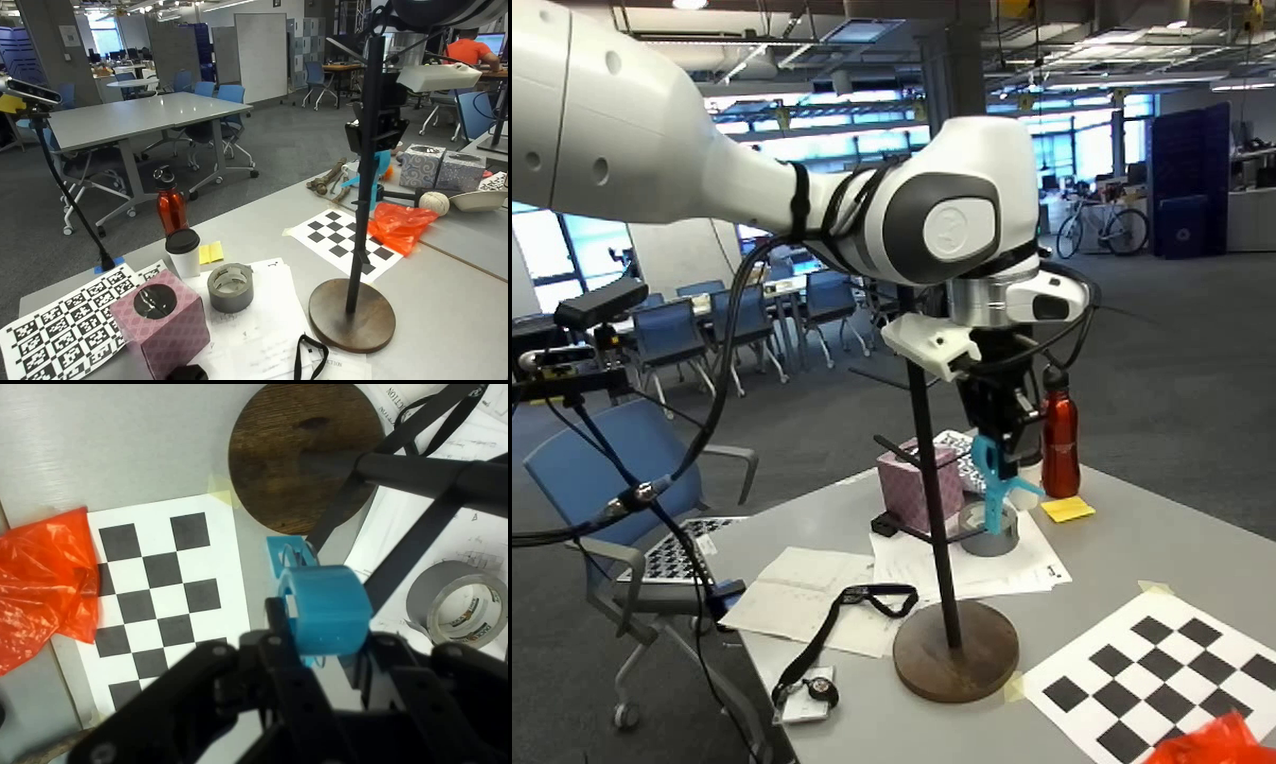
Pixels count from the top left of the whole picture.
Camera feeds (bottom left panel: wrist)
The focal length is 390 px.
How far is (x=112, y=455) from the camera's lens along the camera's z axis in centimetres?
40.4

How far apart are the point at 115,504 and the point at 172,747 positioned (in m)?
0.378

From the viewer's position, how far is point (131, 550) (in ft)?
1.434

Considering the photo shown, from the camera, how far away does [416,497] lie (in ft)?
1.499

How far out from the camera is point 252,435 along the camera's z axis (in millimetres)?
398

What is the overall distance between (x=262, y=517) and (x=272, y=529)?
0.018 metres

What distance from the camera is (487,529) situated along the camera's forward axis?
0.486 metres

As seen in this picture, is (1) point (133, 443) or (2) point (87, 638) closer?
(1) point (133, 443)

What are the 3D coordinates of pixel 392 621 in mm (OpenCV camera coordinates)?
(177, 62, 510)

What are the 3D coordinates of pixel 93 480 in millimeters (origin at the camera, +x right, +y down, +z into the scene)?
(-172, -102, 409)

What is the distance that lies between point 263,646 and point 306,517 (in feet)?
1.061

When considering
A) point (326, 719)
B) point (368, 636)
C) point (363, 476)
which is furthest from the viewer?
point (363, 476)

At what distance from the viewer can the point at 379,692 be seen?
0.376ft

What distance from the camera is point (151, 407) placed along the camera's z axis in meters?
0.394

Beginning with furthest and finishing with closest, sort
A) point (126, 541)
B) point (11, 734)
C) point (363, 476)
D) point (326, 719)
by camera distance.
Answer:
point (11, 734)
point (126, 541)
point (363, 476)
point (326, 719)

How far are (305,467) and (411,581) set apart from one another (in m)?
0.204

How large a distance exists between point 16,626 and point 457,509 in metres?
0.447

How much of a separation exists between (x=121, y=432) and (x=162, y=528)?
10.9 cm

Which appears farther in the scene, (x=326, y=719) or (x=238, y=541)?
(x=238, y=541)

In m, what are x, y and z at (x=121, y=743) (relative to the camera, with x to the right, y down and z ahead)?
(-0.029, 0.037, 0.083)

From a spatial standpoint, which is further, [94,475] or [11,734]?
[11,734]

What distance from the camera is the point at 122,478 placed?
412 millimetres

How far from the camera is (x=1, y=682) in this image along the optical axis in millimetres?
461
